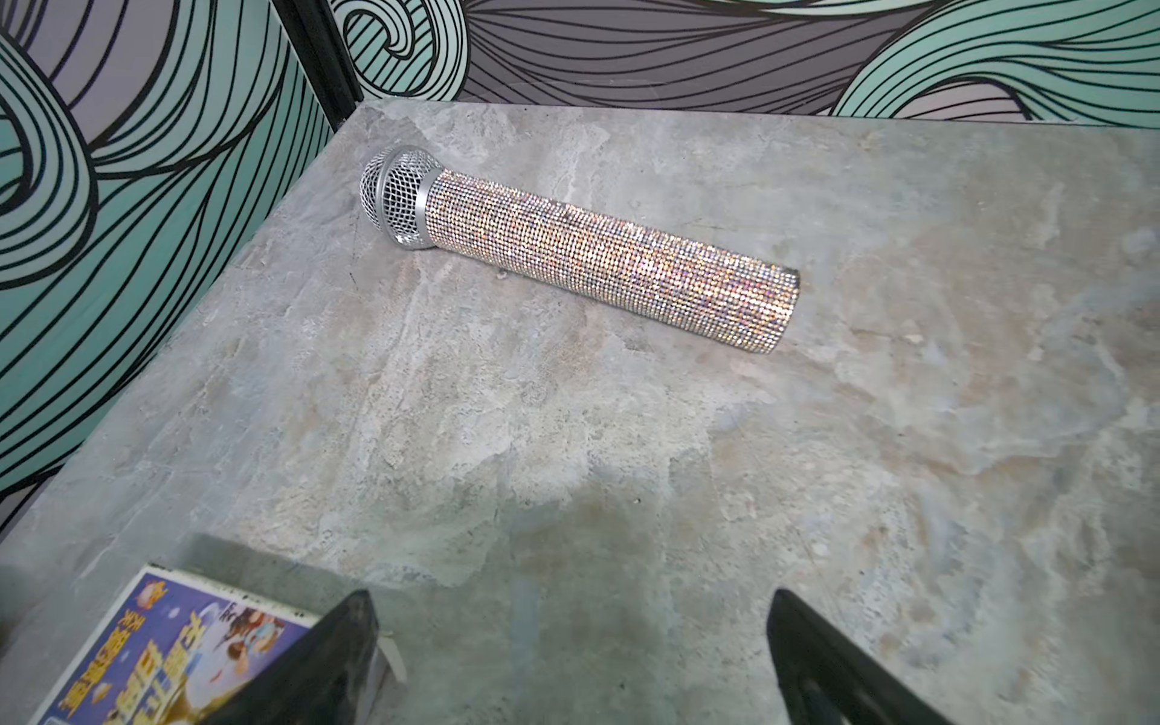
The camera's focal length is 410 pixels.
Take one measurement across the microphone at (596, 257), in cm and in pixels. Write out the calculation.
Actual size ≈ 22.5 cm
Endpoints: (360, 181), (788, 320)
Size in pixels = √((788 - 360)² + (320 - 181)²) = 450 px
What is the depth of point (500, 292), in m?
0.228
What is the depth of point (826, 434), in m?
0.179
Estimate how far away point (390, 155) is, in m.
0.215
